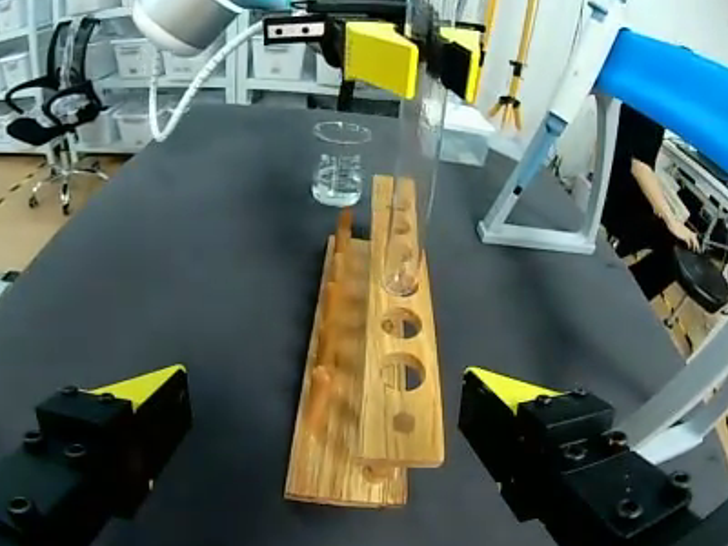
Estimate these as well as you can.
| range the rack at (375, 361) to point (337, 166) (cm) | 27.5 |
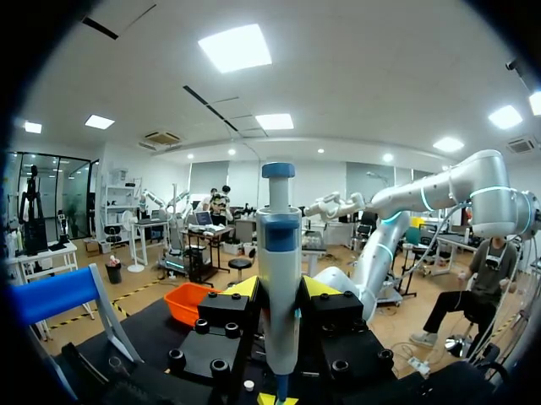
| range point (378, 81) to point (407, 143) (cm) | 224.3 |
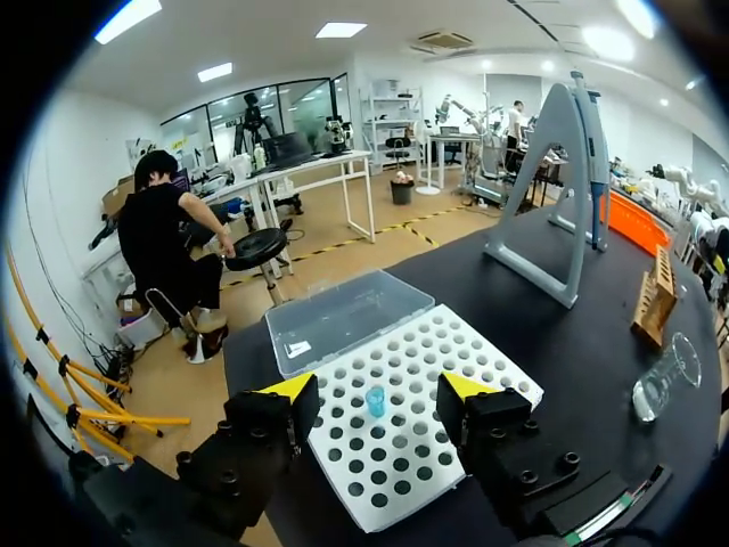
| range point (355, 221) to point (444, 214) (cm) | 91.3 |
